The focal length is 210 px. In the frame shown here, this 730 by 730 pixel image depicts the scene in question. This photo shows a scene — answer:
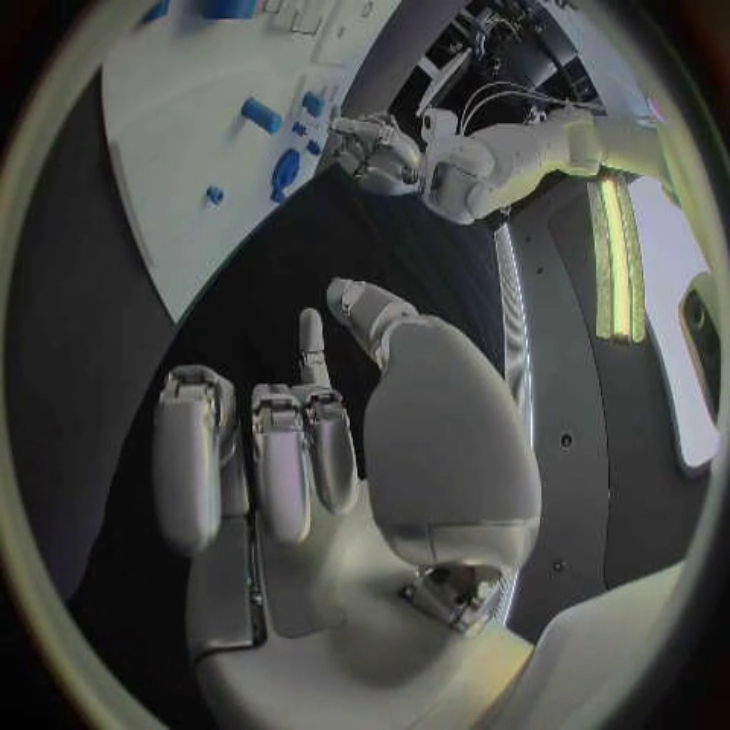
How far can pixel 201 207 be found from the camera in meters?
0.15

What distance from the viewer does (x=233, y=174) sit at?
16.9 centimetres

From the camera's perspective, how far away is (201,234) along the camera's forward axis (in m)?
0.18

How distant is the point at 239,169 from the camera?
17.4 centimetres

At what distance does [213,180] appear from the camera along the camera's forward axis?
0.472ft

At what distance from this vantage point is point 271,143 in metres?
0.20
